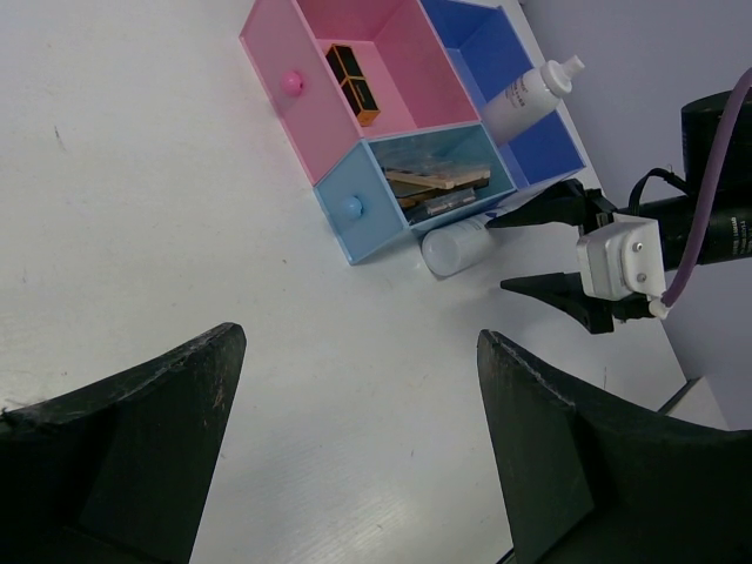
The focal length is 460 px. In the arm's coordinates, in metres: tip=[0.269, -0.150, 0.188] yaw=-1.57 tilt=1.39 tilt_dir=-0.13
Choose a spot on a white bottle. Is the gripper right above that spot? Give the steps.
White bottle: at (536, 93)
Going straight down, the gripper lands at: (197, 419)
Offset right in the image ≈ 0.211 m
Offset up in the image ≈ 0.296 m
Image right, in the arm's axes = (cos(yaw), sin(yaw)) = (cos(-1.57), sin(-1.57)) = (0.001, -1.000)
Image up, in the arm's axes = (-sin(yaw), cos(yaw)) = (1.000, 0.001)
Move = offset right × image right + offset up × image up = 0.211 × (0.001, -1.000) + 0.296 × (1.000, 0.001) = (0.296, -0.211) m
Target = tip + move = (0.269, -0.150) + (0.296, -0.211) = (0.565, -0.361) m
Distance to move = √(0.296² + (-0.211)²) = 0.364 m
Lined up (within 0.02 m)? 0.364 ≥ 0.02, so no
